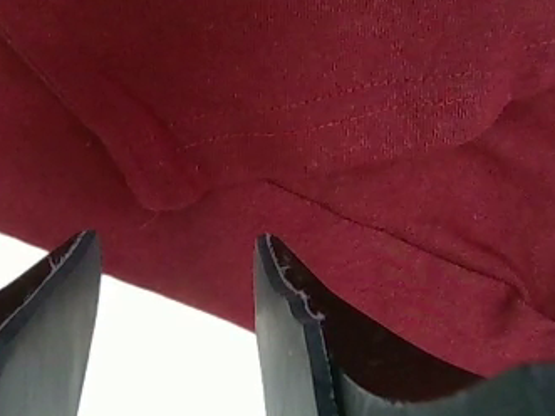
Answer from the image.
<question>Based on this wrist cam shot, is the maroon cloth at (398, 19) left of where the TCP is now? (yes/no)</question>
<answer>No</answer>
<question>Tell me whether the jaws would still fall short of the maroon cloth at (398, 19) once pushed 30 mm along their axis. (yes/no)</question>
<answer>Yes</answer>
